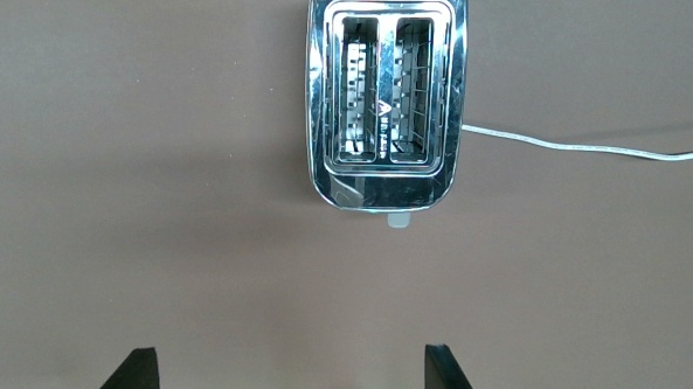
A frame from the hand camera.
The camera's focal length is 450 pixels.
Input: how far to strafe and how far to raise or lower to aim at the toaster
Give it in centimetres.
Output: right: 7.6, then up: 13.1
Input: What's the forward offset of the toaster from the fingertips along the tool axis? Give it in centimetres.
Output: 28.6
